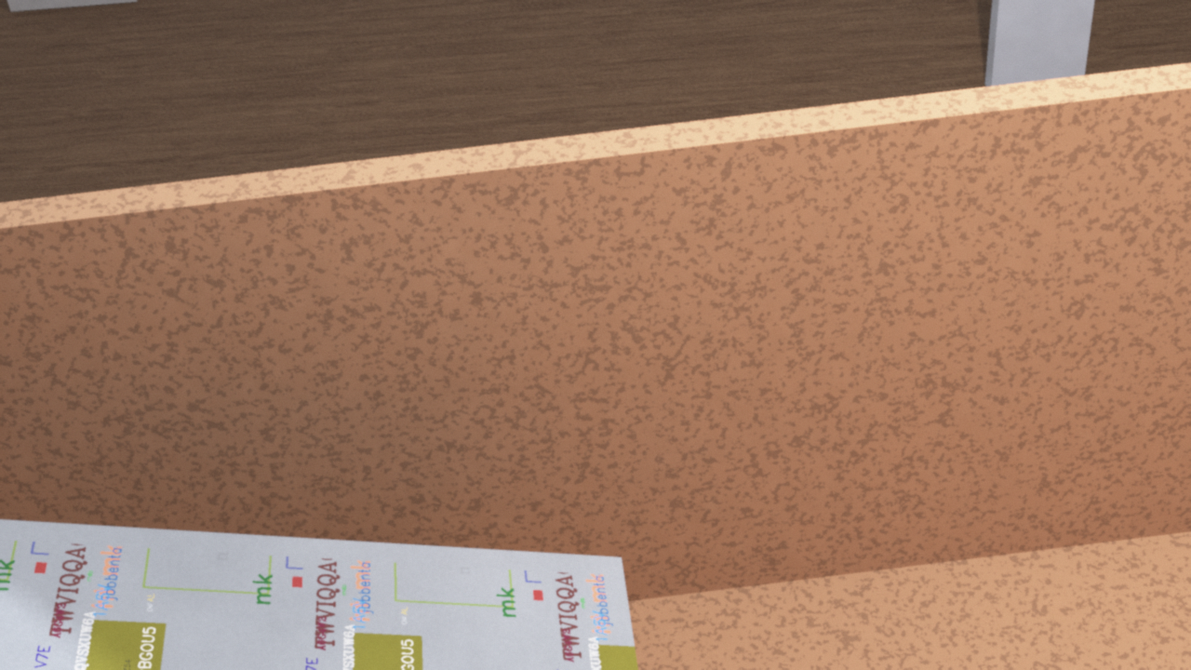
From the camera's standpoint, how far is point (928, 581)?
0.507m

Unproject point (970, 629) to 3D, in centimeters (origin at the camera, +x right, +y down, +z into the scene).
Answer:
(11.4, 8.9, 49.1)

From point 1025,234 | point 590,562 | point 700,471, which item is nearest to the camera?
point 590,562

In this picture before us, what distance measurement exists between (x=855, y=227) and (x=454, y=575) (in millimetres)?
139

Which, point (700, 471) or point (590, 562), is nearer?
point (590, 562)

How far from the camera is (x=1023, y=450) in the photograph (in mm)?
484

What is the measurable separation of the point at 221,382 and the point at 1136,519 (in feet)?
0.931

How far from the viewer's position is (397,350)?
0.437 m

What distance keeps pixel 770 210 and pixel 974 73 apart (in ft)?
6.982

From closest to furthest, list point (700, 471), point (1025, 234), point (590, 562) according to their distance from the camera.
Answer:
point (590, 562) < point (1025, 234) < point (700, 471)

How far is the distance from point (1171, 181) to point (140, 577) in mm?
278

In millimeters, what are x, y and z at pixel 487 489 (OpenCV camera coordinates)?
(-32, 45, 473)

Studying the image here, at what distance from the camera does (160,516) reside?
468 mm

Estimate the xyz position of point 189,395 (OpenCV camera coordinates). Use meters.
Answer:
(-0.111, 0.016, 0.440)

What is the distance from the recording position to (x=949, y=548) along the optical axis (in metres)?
0.508

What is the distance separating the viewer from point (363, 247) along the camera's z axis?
41.4 centimetres

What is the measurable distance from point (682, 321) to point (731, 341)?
1.6 cm

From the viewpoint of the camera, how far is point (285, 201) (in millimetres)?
403

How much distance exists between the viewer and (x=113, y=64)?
8.793 feet

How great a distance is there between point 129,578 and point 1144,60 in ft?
7.616

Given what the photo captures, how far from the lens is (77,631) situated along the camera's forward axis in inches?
13.82

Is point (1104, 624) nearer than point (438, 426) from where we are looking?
No
